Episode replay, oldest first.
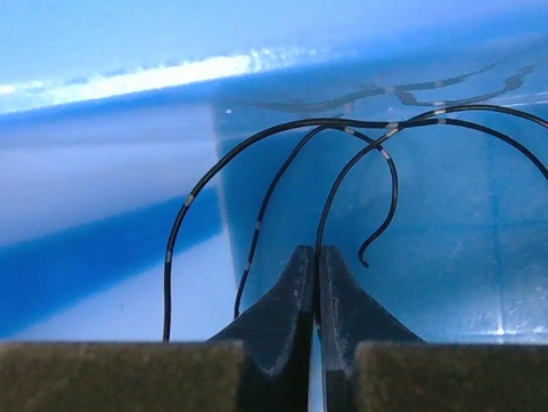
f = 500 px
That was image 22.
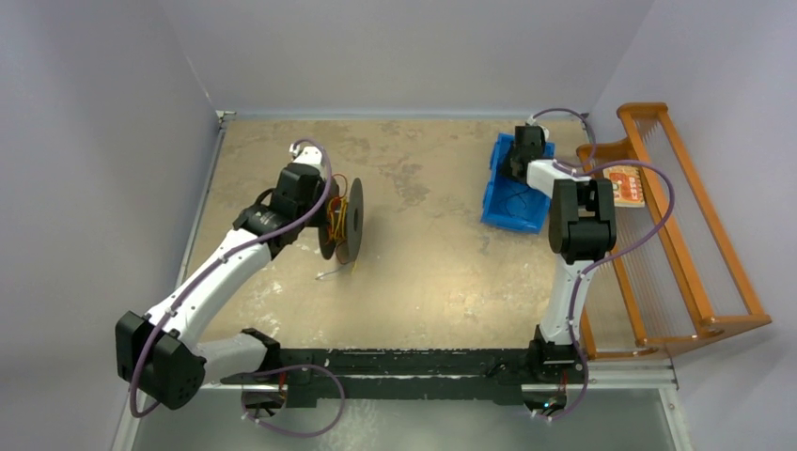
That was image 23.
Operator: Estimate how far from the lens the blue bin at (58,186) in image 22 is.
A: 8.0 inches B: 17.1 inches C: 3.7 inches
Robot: C
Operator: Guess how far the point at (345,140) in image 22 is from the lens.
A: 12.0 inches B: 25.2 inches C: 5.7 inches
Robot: C
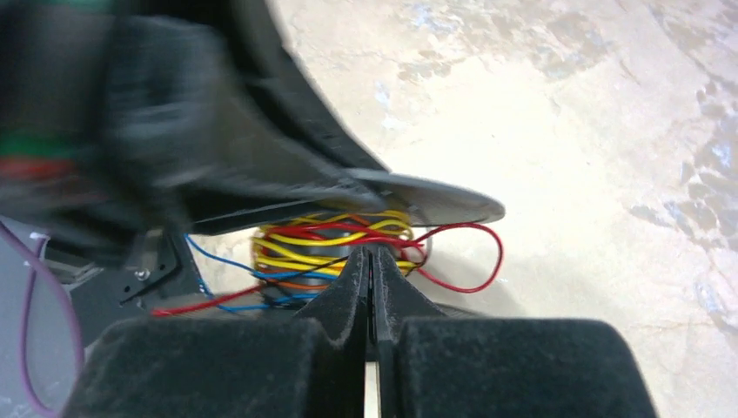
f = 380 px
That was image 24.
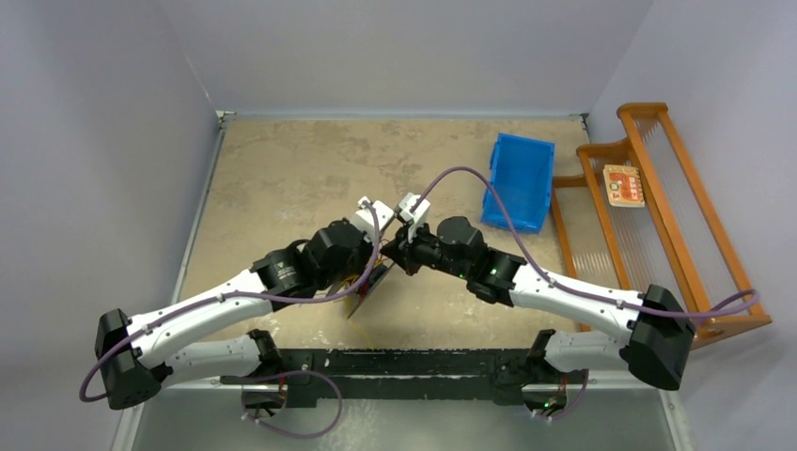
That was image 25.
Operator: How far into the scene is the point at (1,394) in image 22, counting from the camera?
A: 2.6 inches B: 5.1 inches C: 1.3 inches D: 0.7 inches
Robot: C
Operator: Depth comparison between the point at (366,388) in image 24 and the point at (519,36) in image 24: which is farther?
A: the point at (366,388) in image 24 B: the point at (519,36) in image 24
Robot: B
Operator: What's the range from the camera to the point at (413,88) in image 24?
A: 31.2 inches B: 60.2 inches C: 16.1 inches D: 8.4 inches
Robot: C
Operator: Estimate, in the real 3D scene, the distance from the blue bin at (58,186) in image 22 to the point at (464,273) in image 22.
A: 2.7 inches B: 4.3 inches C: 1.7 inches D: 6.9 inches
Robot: B
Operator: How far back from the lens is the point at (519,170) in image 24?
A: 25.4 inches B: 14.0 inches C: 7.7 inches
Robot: B
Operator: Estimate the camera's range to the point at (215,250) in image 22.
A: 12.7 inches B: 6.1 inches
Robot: B
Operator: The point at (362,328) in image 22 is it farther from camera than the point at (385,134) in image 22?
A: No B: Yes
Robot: A
